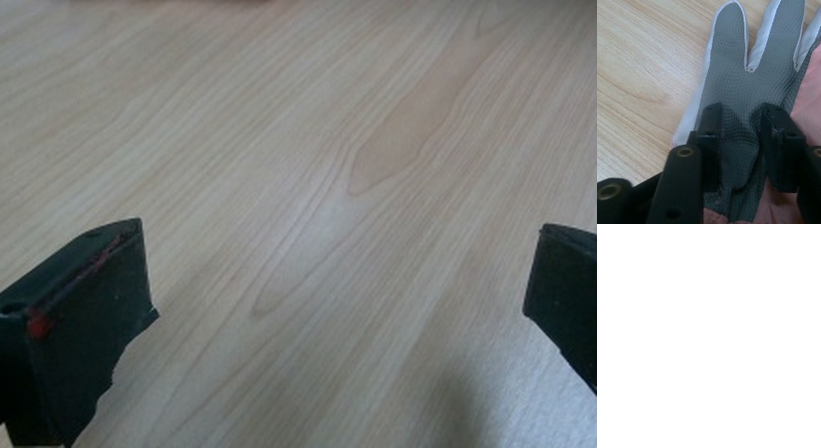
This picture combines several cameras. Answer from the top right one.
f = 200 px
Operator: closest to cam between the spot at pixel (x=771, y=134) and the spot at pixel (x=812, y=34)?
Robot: The spot at pixel (x=771, y=134)
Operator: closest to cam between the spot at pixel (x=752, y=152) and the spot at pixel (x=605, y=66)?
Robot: The spot at pixel (x=752, y=152)
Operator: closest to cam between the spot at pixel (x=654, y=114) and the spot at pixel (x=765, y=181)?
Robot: The spot at pixel (x=765, y=181)
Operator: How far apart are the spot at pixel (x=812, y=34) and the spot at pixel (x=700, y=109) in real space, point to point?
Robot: About 7.3 centimetres
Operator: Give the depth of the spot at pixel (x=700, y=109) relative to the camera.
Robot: About 9.8 centimetres
